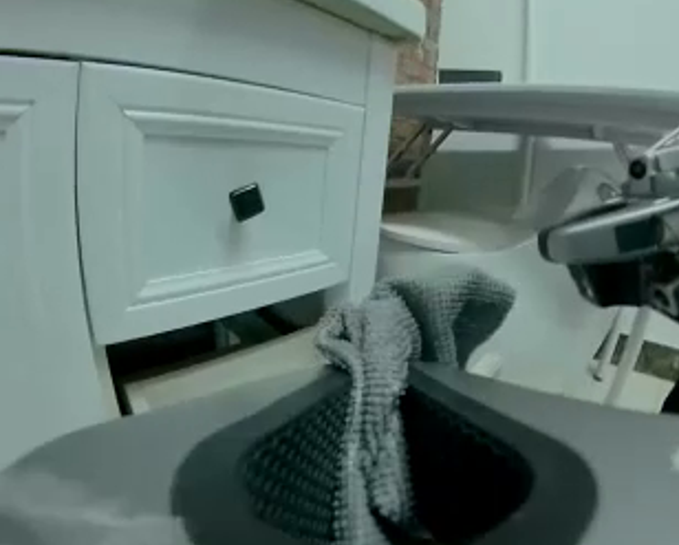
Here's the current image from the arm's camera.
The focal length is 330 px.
1. Does the point at x=67, y=102 or the cloth located at x=430, y=310 sit farther from the camera? Tell me briefly.
Probably the point at x=67, y=102.
2. Need depth of the point at x=170, y=133 from the camera. I need it in cm. Tell me briefly.
Close to 24.1cm.
3. How far from the cloth located at x=430, y=310 is the point at x=67, y=102, in cm? Tell me briefly.
It's about 26.8cm.
